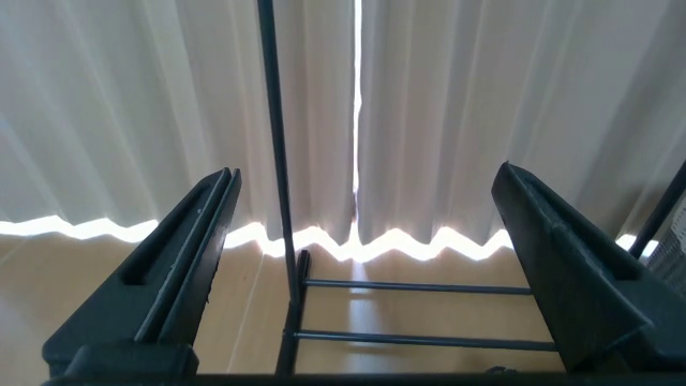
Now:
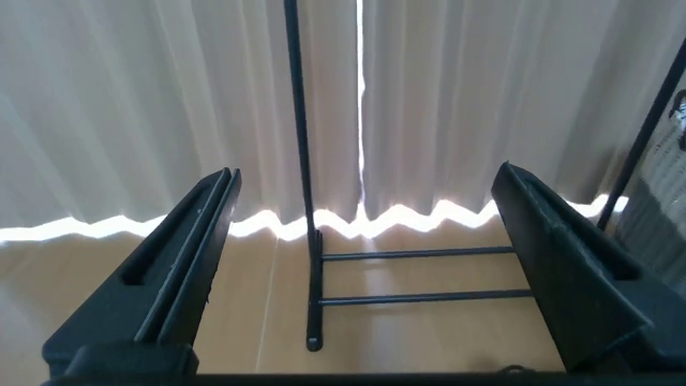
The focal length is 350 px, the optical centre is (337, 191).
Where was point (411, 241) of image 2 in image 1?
[406, 271]
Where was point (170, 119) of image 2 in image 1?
[155, 122]
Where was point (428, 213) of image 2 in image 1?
[427, 242]
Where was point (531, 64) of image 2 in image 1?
[553, 86]
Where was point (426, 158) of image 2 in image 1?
[428, 181]
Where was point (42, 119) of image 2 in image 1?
[22, 115]
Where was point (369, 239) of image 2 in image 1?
[360, 265]
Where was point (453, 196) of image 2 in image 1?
[457, 224]
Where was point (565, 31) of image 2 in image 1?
[596, 50]
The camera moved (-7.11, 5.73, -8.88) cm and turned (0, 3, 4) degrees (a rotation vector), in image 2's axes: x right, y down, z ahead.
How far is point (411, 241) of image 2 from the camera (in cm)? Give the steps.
Same point in image 1: (406, 271)
Lens distortion: small
With the camera's turn undone = (406, 271) rotated by (0, -3, -4) degrees = (392, 266)
Parallax in y = 266 − 241 = 25 px
Pixels from centre = 266 − 191 = 75 px
Depth = (focal length × move down − pixels from centre × move ahead) ÷ parallax = (350 × 5.73 − 75 × (-8.88)) ÷ 25 = (2005.5 − (-666)) ÷ 25 = 2671.5 ÷ 25 = 106.9 cm
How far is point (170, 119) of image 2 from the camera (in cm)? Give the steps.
Same point in image 1: (155, 122)
Lens distortion: small
With the camera's turn undone = (155, 122) rotated by (0, -3, -4) degrees = (126, 134)
Parallax in x = 126 − 170 = -44 px
Pixels from centre = 126 − 337 = -211 px
Depth = (focal length × move right − pixels from centre × move ahead) ÷ parallax = (350 × (-7.11) − (-211) × (-8.88)) ÷ (-44) = (-2488.5 − 1873.68) ÷ (-44) = -4362.18 ÷ (-44) = 99.1 cm
